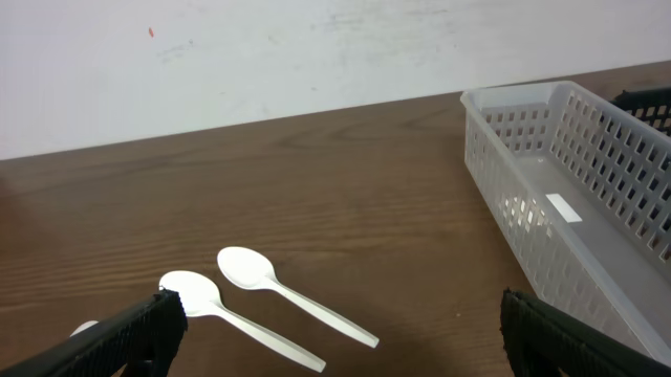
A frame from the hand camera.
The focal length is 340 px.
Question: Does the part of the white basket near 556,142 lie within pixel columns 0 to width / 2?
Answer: No.

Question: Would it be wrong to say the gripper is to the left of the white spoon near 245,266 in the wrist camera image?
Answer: Yes.

